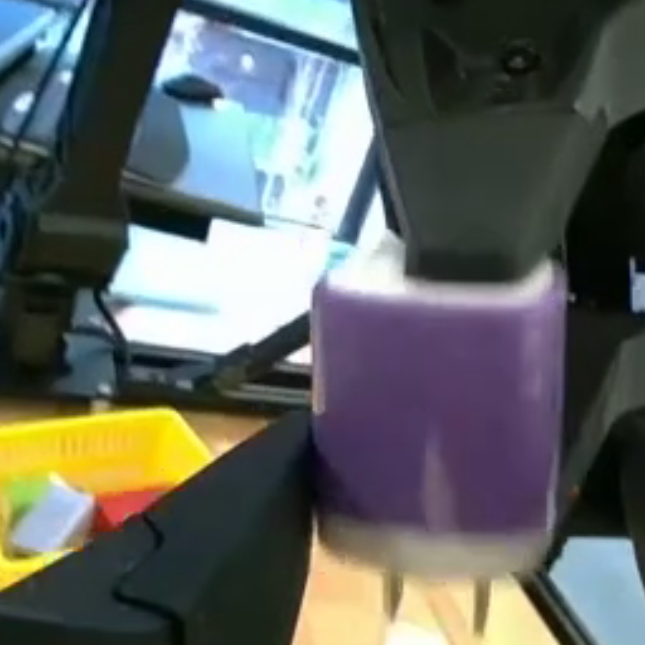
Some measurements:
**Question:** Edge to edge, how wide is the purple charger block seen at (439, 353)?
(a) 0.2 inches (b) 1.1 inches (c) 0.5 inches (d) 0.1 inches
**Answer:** b

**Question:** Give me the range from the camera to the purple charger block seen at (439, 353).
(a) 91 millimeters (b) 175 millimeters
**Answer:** a

